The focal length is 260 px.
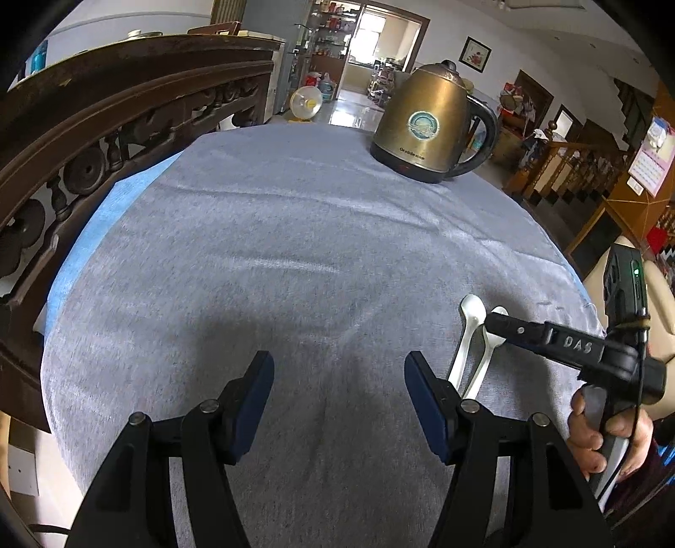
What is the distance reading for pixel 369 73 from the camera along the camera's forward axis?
3.348m

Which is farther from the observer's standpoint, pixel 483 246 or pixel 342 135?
pixel 342 135

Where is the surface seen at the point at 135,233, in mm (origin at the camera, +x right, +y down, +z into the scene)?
(-200, -56, 195)

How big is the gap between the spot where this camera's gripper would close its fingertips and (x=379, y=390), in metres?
0.062

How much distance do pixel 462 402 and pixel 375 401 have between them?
0.100 metres

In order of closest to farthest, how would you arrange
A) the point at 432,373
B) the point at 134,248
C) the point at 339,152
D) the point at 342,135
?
the point at 432,373 → the point at 134,248 → the point at 339,152 → the point at 342,135

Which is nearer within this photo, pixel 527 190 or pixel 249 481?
pixel 249 481

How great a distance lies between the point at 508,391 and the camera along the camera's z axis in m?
0.190

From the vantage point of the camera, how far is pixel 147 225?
0.205 metres

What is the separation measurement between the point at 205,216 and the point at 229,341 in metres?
0.143

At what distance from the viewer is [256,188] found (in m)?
0.281

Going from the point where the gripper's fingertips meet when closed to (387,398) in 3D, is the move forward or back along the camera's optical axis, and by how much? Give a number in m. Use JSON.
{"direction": "forward", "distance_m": 0.038}

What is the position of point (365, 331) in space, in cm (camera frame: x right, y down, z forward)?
(2.2, 3.2, 19.8)

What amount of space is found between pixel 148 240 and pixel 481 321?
0.335 m

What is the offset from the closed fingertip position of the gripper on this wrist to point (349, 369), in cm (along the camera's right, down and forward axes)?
(0.9, 2.1, 4.6)

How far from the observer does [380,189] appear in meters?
0.345

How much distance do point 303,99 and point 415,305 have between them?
2423mm

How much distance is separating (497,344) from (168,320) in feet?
0.948

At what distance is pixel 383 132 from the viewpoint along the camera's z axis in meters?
0.387

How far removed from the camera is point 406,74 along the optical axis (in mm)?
321

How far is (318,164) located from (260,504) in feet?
1.299

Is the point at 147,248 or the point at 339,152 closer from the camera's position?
the point at 147,248

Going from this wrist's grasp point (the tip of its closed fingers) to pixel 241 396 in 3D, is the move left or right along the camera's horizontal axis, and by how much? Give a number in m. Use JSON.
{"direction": "left", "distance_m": 0.032}

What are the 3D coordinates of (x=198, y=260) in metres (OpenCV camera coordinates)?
(-0.119, -0.025, 0.199)

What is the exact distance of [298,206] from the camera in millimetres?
275

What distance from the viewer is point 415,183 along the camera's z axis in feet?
1.287

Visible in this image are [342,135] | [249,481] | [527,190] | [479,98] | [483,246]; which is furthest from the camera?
[479,98]
